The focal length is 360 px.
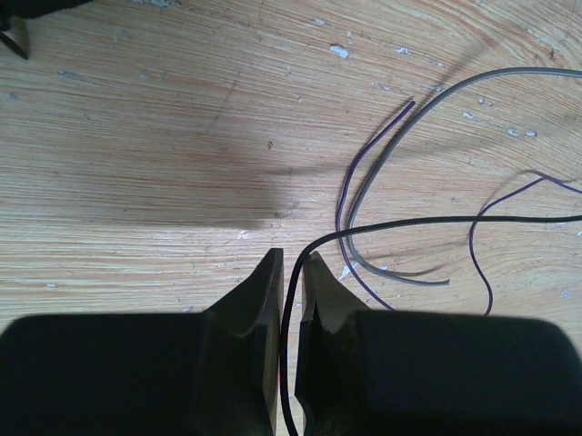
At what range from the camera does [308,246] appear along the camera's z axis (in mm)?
156

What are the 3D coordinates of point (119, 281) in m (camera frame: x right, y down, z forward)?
(-0.072, 0.026, 0.147)

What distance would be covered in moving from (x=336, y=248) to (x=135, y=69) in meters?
0.12

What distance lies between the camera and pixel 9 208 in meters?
0.12

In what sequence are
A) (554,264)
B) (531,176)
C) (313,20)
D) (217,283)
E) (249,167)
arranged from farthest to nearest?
(554,264), (531,176), (217,283), (249,167), (313,20)

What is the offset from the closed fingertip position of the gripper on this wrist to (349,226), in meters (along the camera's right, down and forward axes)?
(0.035, -0.014, 0.027)

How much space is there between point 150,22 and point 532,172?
22.0 cm

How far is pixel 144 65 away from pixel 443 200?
16.1 cm

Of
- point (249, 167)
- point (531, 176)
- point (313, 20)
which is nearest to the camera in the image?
point (313, 20)

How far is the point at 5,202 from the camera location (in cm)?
11.5

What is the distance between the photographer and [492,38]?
6.01 inches

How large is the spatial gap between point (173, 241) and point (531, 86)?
0.19 m

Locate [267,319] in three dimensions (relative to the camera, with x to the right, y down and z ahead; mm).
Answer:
(-6, 24, 85)

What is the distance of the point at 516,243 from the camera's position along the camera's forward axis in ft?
0.83

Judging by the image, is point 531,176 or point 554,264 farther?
point 554,264

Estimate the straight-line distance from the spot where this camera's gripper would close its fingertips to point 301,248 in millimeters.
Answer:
29

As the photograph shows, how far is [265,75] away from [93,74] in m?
0.06

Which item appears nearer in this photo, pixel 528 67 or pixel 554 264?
pixel 528 67

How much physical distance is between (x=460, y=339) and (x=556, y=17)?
19.3 centimetres

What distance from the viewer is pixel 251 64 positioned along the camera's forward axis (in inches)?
4.77

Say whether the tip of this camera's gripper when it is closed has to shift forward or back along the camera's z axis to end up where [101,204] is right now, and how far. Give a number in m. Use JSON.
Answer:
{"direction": "back", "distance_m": 0.022}

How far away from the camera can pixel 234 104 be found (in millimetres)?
126

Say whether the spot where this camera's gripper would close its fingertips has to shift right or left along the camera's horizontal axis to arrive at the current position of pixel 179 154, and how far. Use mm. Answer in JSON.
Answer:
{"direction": "left", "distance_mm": 34}

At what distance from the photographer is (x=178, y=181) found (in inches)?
5.27

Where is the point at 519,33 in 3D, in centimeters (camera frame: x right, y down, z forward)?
(10.1, -8.3, 15.6)

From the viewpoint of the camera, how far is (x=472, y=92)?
0.538 feet

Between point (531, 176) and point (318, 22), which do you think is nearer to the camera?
point (318, 22)
